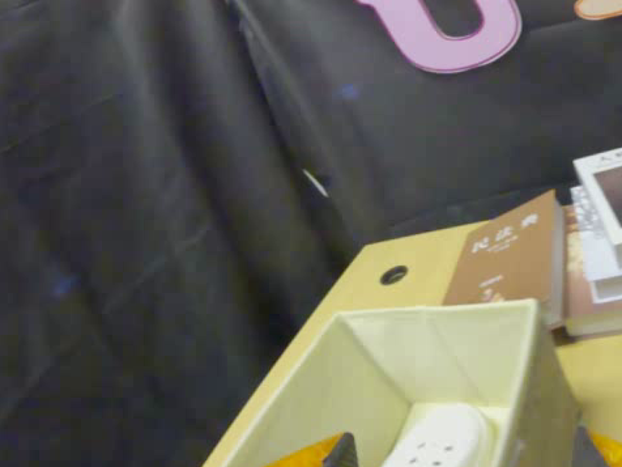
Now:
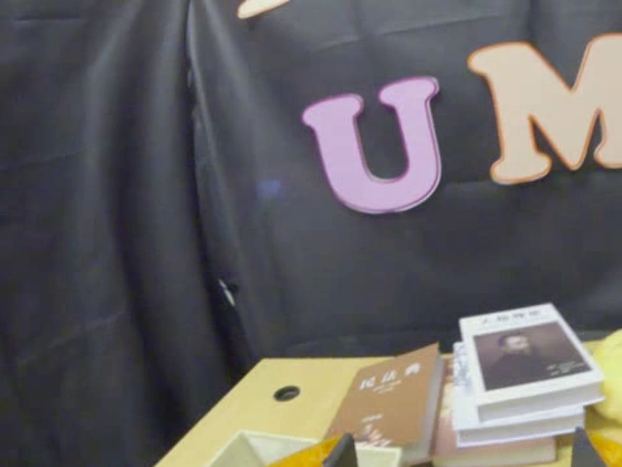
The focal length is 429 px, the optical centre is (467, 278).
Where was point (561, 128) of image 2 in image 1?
out of view
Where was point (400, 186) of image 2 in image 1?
[479, 40]
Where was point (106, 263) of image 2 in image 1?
[179, 183]
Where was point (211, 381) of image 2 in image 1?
[312, 278]
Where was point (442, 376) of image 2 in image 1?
[564, 225]
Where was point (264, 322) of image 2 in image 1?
[361, 208]
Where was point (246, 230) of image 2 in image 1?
[324, 121]
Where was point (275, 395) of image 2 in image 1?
[381, 279]
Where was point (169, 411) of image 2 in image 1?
[272, 316]
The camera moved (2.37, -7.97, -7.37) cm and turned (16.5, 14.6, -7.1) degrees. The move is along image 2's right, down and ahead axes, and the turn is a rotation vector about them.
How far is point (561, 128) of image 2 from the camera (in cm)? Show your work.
Same point in image 1: out of view, so can't triangulate
Estimated depth: about 80.5 cm
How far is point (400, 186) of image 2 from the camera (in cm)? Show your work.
Same point in image 1: (479, 40)
Lens distortion: too large to triangulate
Estimated depth: about 90.7 cm
